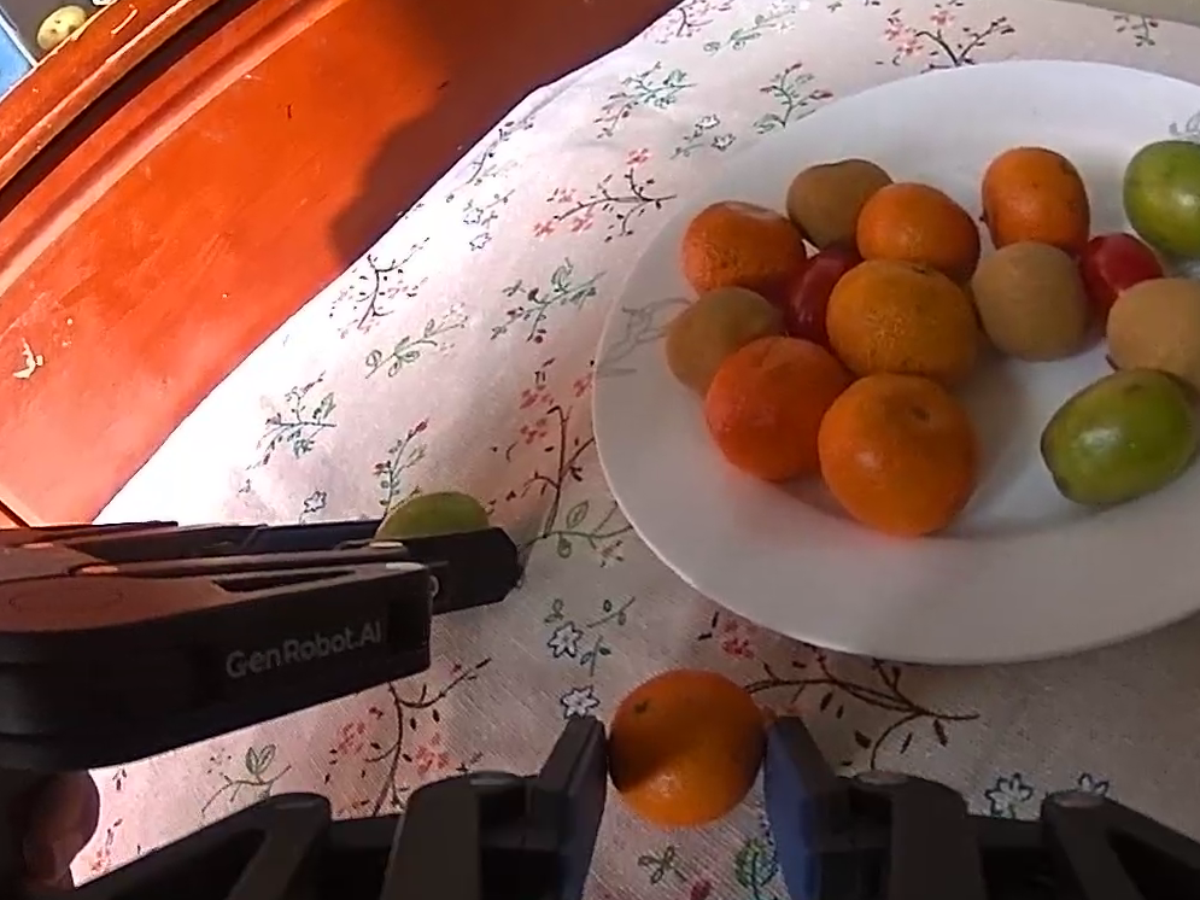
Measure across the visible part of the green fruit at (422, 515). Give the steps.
Real size ≈ 2.6 cm
Opposite edges: (382, 521), (484, 508)
Size in pixels = √((484 − 382)² + (521 − 508)²) = 103 px
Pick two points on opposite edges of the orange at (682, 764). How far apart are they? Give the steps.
Real size ≈ 2.5 cm
Opposite edges: (675, 828), (694, 670)
Size in pixels = √((694 − 675)² + (828 − 670)²) = 159 px
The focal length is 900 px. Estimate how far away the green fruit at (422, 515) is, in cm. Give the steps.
Distance = focal length × real size ÷ size in pixels = 900 × 2.6 ÷ 103 = 22.7 cm
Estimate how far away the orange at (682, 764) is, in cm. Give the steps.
Distance = focal length × real size ÷ size in pixels = 900 × 2.5 ÷ 159 = 14.2 cm
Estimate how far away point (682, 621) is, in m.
0.198
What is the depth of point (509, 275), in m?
0.318
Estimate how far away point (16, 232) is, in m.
0.285
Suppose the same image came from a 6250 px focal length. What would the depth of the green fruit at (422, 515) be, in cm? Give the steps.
Distance = focal length × real size ÷ size in pixels = 6250 × 2.6 ÷ 103 = 157.8 cm
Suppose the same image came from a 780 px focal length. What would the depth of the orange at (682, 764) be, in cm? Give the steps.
Distance = focal length × real size ÷ size in pixels = 780 × 2.5 ÷ 159 = 12.3 cm
